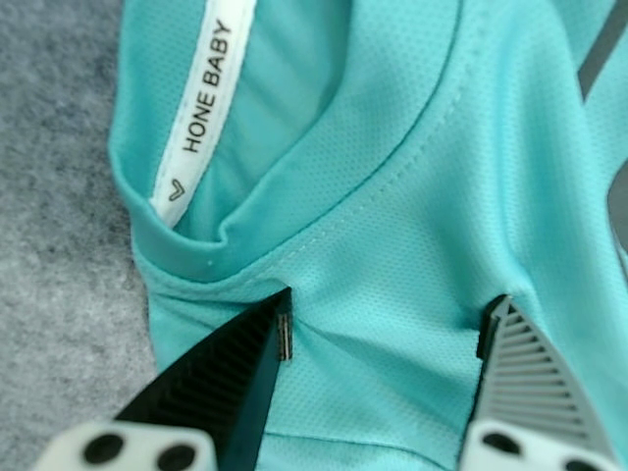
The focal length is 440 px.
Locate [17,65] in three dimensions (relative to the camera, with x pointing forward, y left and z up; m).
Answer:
(0.100, 0.067, 0.038)

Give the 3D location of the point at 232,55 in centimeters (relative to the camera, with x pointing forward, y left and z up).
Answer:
(9.8, 1.8, 4.0)

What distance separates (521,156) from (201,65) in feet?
0.257

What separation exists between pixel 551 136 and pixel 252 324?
8.4 cm

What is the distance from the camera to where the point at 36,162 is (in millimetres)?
108

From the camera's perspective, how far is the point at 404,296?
0.391ft

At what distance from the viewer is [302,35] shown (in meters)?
0.098

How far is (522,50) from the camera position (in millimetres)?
99

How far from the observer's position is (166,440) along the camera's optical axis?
72 millimetres

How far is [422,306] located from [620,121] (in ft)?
0.214

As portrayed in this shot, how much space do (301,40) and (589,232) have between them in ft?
0.271

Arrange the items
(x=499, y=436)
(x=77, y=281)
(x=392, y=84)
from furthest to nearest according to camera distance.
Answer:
(x=77, y=281) → (x=392, y=84) → (x=499, y=436)

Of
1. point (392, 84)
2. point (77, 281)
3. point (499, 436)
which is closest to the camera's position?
point (499, 436)

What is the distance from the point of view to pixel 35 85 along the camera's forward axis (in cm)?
10.1

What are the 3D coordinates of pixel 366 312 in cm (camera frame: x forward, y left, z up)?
(12.0, -1.4, -2.1)

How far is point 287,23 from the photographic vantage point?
0.097 metres

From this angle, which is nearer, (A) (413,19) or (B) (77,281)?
(A) (413,19)

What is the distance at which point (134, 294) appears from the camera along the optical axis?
12.0 centimetres

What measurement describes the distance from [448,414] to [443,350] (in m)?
0.023

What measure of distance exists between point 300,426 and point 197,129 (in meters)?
0.088

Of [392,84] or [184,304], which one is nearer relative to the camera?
[392,84]

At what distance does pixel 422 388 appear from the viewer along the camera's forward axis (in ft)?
0.423

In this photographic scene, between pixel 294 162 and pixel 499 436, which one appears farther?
pixel 294 162
